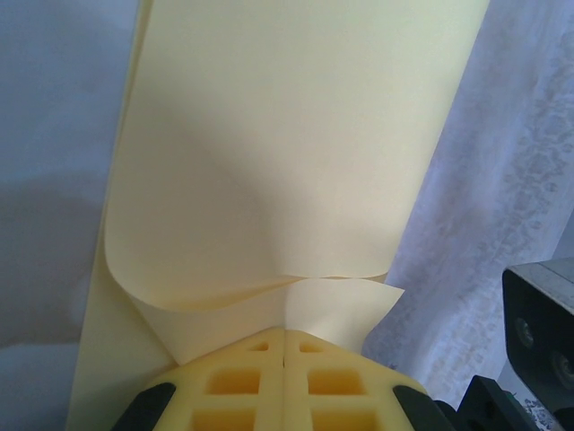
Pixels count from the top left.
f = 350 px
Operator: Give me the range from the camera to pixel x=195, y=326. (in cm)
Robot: 7.3 centimetres
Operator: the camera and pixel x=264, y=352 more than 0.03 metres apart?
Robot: yes
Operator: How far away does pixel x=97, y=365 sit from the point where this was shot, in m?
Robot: 0.061 metres
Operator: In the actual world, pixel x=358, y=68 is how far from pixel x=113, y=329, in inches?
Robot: 2.9 inches
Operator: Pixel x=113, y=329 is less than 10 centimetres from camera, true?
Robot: yes
